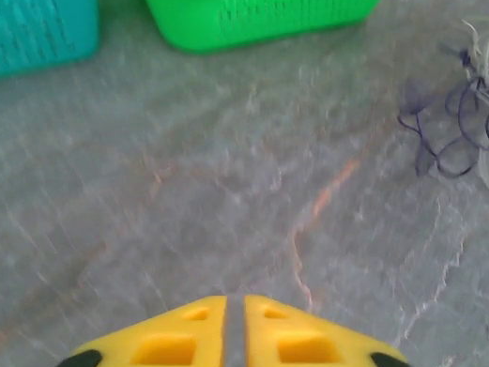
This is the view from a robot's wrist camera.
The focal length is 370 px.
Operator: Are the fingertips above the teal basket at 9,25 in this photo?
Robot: No
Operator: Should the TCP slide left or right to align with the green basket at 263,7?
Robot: Right
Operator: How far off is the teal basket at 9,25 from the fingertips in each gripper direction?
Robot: Left 14.1 cm; up 5.7 cm; forward 17.4 cm
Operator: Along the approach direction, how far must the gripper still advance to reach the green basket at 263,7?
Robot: Approx. 22.3 cm
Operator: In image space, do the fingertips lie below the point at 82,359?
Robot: No
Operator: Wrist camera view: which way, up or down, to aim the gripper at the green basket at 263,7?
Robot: Up
